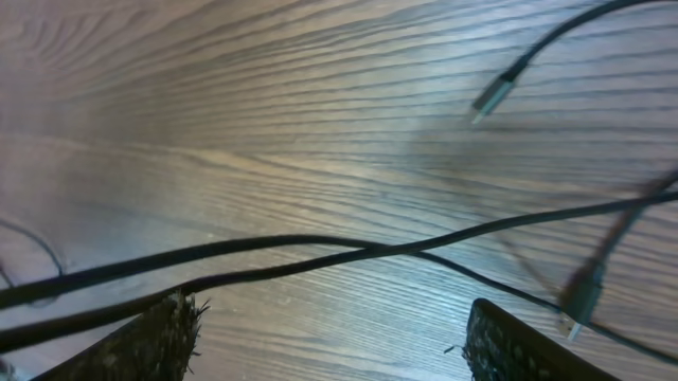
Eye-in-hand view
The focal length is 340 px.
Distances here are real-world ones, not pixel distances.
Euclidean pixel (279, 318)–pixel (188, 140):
19 centimetres
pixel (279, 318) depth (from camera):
32 centimetres
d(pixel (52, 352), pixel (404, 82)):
67 centimetres
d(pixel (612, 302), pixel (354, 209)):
17 centimetres
